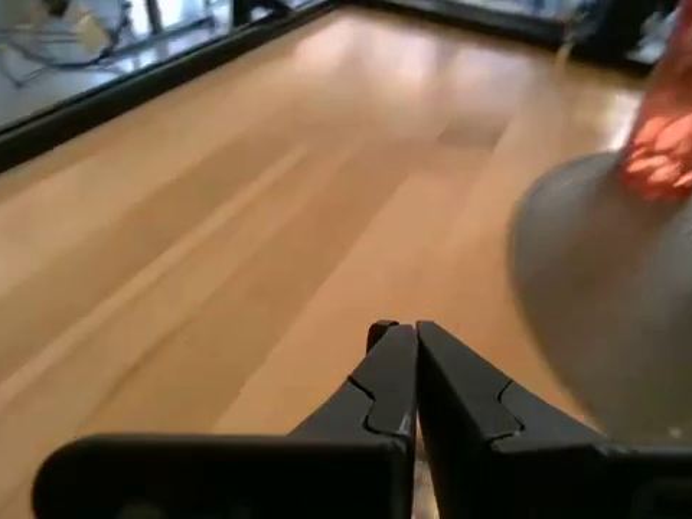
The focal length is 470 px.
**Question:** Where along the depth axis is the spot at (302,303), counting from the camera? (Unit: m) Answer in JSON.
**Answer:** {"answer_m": 0.254}

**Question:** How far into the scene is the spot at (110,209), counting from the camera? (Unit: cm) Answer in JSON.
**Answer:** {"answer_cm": 30.5}

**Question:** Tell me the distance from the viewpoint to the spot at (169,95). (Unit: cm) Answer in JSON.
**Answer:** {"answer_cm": 43.1}

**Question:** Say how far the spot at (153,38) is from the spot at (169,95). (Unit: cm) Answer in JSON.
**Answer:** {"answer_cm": 285.5}

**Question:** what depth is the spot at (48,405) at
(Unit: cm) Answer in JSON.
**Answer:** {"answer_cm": 20.4}

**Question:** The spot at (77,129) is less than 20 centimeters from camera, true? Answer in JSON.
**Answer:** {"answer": false}

